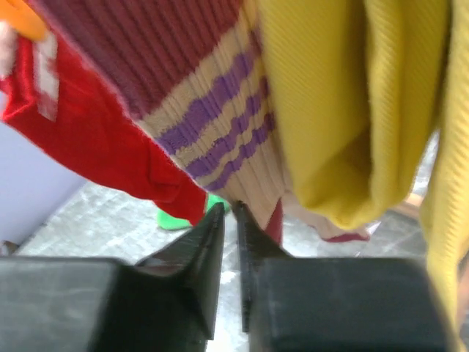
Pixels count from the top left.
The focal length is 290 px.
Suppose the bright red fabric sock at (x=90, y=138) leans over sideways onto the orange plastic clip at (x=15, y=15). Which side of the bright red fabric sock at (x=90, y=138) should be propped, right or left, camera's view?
left

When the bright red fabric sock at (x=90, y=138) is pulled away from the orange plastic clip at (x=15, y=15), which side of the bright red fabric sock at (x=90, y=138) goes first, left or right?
right

